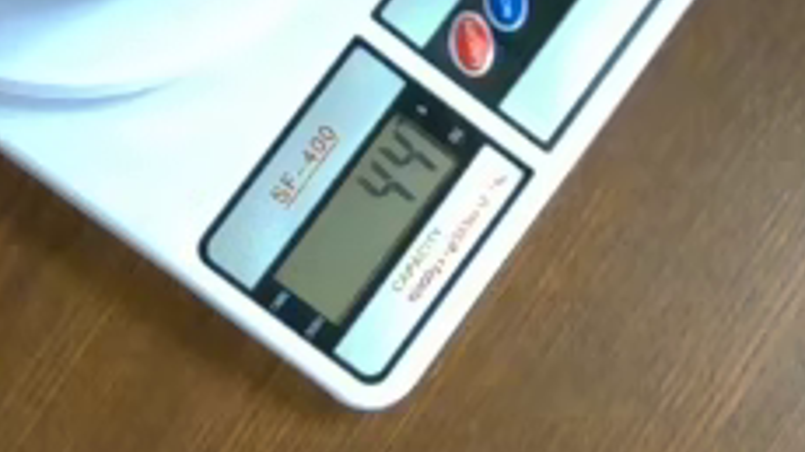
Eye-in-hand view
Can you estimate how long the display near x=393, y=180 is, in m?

0.052 m

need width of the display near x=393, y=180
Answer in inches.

0.8 in

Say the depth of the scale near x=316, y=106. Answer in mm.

280 mm

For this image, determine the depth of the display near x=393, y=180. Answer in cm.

28.1 cm

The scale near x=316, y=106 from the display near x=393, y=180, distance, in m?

0.026 m

